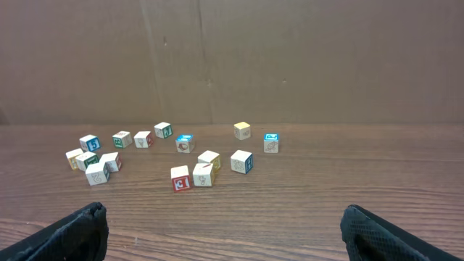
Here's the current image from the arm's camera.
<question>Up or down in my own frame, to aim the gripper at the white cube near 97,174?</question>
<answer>Down.</answer>
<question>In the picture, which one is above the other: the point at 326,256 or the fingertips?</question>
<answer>The fingertips.</answer>
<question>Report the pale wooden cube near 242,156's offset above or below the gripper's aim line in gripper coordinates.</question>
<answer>Down: 154 millimeters.</answer>
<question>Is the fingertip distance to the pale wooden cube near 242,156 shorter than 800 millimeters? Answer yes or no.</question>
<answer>Yes.</answer>
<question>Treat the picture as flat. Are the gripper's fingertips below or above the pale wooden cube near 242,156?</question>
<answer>Below.</answer>
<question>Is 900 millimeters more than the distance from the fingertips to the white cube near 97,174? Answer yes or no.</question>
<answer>Yes.</answer>
